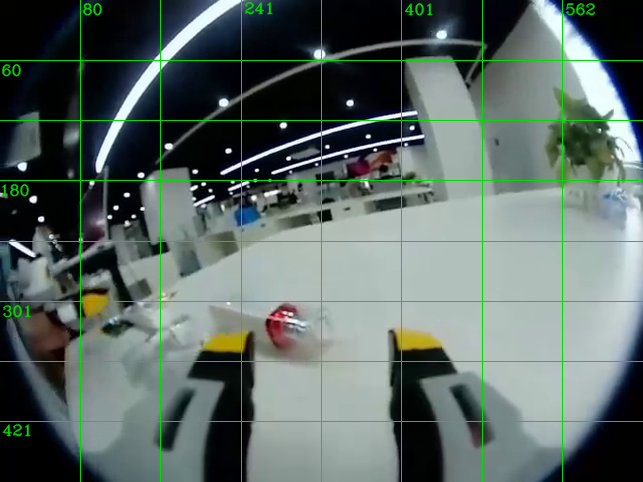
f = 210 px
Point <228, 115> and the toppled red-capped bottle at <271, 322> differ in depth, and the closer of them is the toppled red-capped bottle at <271, 322>.
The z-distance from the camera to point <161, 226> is 3.19 m.
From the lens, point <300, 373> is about 0.15 m away.
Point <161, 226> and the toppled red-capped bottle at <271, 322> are 4.30 m apart.
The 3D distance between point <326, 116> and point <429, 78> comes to 2.56 m.
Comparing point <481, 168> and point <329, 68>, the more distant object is point <329, 68>.
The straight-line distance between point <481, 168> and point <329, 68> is 2.45 m.
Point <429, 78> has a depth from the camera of 1.71 m.
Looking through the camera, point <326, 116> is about 3.87 m away.
